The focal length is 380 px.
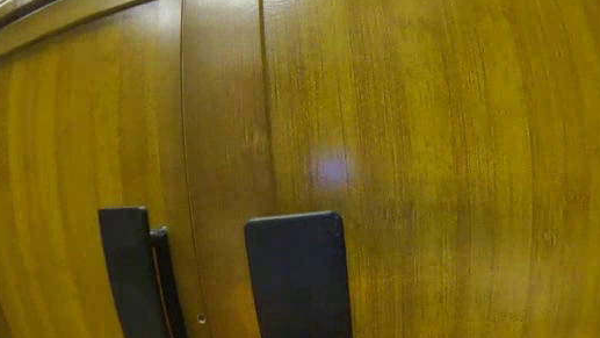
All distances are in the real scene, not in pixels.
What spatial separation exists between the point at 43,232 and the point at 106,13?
0.182m

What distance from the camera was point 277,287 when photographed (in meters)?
0.117

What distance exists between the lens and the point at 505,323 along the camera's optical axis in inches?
7.33

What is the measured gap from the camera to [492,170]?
186mm

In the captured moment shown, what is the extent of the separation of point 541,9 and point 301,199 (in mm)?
205

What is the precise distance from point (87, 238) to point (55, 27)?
0.583 feet

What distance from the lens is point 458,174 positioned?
0.188 m

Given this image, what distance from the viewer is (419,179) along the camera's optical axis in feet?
0.625

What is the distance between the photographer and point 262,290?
0.117 metres

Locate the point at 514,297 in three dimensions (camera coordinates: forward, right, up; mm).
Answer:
(186, 131, -87)

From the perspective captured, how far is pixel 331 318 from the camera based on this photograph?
0.388ft

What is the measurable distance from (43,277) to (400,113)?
0.283m

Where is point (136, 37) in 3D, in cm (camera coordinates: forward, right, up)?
(20.7, -10.4, 9.6)

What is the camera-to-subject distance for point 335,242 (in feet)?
0.396

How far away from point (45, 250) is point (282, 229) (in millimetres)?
215

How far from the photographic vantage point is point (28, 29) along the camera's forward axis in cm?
21.9

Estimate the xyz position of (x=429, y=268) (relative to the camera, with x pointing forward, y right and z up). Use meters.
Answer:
(0.190, 0.072, -0.062)

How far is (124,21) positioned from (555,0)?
0.935 feet
